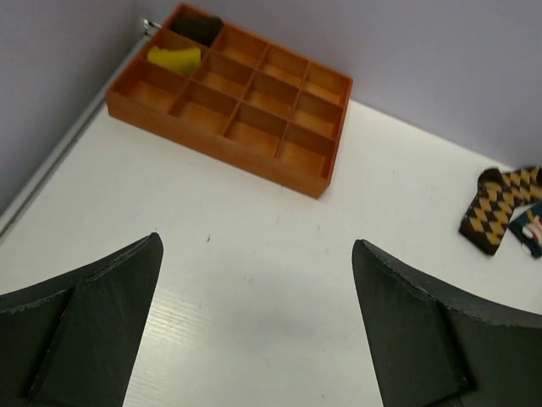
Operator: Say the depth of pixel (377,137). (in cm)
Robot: From the lens, pixel (377,137) is about 64.1 cm away.
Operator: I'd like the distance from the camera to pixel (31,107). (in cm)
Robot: As far as I can tell, pixel (31,107) is 41.5 cm from the camera.
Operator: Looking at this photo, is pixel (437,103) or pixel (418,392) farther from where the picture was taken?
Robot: Ranking pixel (437,103) and pixel (418,392) by depth, the farther comes out as pixel (437,103).
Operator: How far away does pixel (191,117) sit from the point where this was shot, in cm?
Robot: As far as I can tell, pixel (191,117) is 53.2 cm from the camera.
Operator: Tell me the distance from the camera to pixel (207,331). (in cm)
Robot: Pixel (207,331) sits 39.7 cm from the camera.
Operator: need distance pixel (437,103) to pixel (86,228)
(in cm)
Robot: Pixel (437,103) and pixel (86,228) sit about 63.8 cm from each other.
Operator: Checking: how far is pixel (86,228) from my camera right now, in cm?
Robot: From where the picture was taken, pixel (86,228) is about 41.5 cm away.
